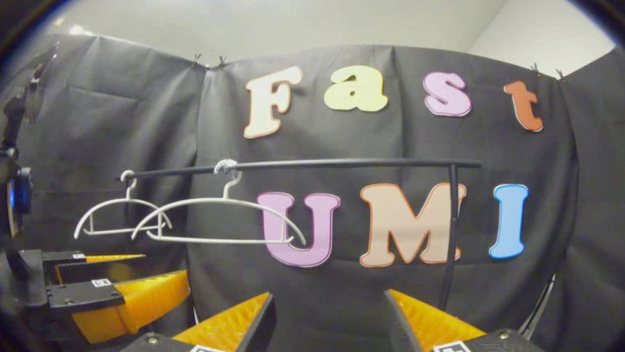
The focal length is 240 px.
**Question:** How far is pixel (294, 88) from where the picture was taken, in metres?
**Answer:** Around 0.897 metres.

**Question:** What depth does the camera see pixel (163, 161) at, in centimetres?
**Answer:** It's about 77.9 centimetres away.

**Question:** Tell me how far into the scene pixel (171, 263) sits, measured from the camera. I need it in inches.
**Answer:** 29.7 inches.

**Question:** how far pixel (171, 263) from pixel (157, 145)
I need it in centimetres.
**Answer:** Straight line: 54.1 centimetres.

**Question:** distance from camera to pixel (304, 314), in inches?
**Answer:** The depth is 28.1 inches.

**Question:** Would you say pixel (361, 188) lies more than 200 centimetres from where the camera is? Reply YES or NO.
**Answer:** NO.

